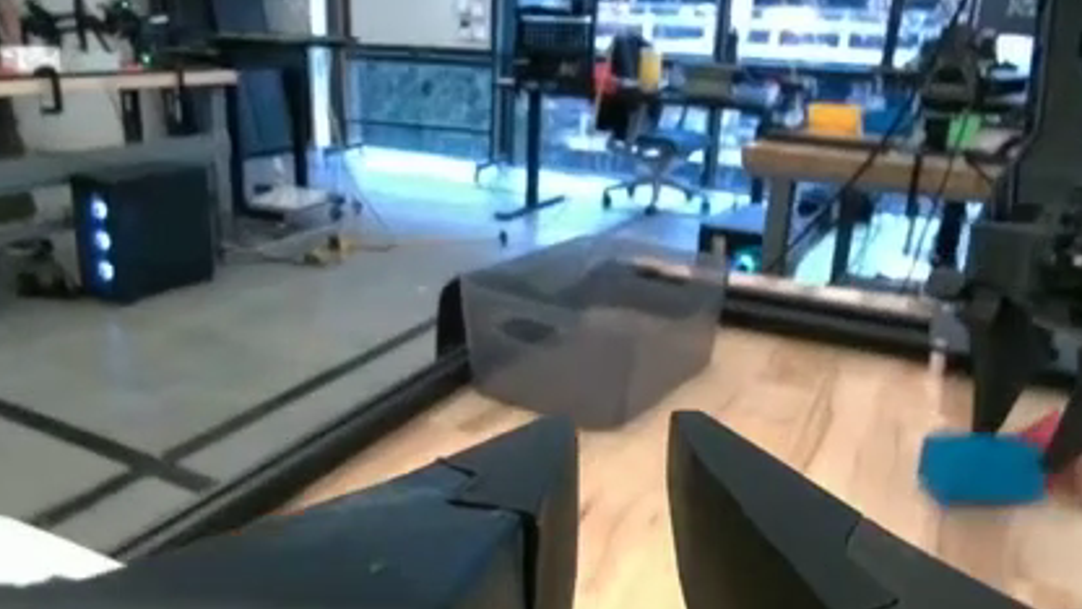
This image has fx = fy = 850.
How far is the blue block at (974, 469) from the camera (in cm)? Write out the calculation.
Actual size ≈ 6.9 cm
Edges: (919, 469), (1041, 469)
Size in pixels = 1041 - 919 = 122 px
Depth = focal length * actual size / size in pixels = 850 * 6.9 / 122 = 48.1 cm
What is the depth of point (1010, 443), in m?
0.49
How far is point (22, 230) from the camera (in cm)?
319.9
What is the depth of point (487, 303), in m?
0.58
